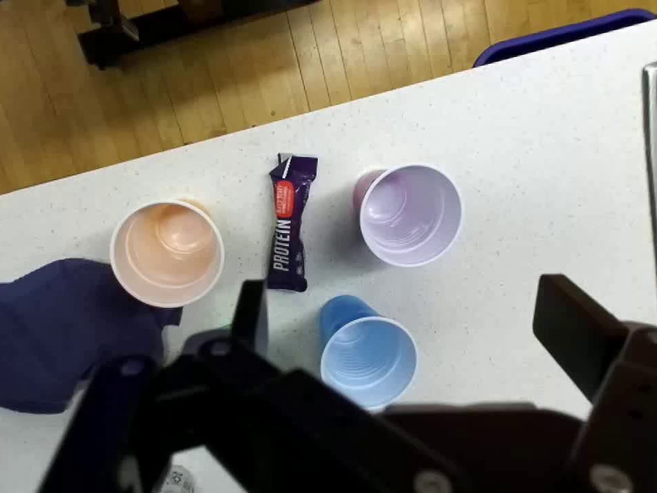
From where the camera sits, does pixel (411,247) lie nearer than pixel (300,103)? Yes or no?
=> yes
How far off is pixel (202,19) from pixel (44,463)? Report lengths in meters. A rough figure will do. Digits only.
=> 1.00
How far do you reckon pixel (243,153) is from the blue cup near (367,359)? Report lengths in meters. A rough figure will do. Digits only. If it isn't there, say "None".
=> 0.25
